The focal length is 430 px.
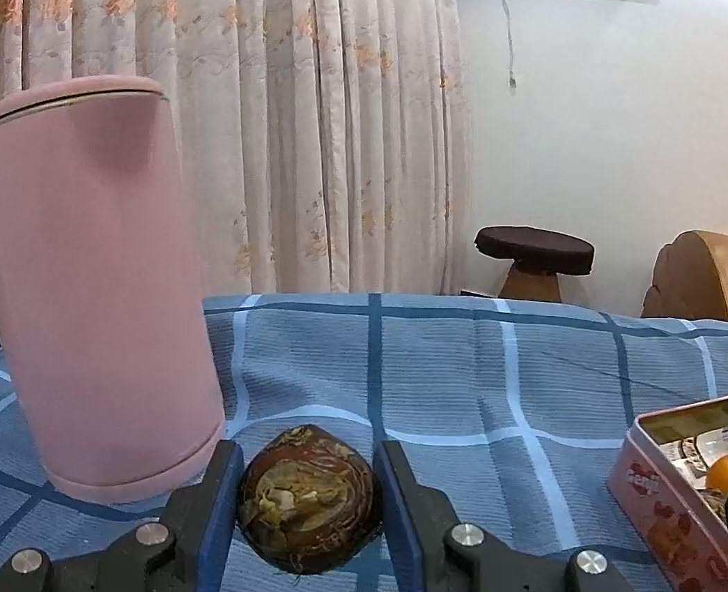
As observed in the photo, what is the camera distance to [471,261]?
8.702ft

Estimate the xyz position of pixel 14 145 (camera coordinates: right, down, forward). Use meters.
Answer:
(-0.153, -0.075, 0.137)

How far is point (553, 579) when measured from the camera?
64mm

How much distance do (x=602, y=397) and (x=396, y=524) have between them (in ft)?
0.906

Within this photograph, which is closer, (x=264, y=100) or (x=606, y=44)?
(x=264, y=100)

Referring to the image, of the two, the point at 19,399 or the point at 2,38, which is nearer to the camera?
the point at 19,399

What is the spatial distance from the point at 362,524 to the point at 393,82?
193.3cm

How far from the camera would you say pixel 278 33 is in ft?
3.768

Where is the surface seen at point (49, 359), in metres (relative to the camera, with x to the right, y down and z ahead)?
(-0.155, 0.028, 0.169)

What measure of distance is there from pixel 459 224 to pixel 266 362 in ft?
7.666

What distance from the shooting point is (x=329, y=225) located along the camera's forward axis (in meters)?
1.504

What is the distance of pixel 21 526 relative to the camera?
0.157 meters

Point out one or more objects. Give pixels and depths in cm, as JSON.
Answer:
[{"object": "brown fruit", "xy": [309, 504], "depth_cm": 9.1}, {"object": "pink canister", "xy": [92, 288], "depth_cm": 17.1}]

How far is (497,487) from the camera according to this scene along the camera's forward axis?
0.230 m

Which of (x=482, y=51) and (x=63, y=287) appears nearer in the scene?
(x=63, y=287)

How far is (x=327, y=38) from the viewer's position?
1295 mm

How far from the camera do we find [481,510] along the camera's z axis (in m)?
0.210

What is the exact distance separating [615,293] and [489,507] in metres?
2.506
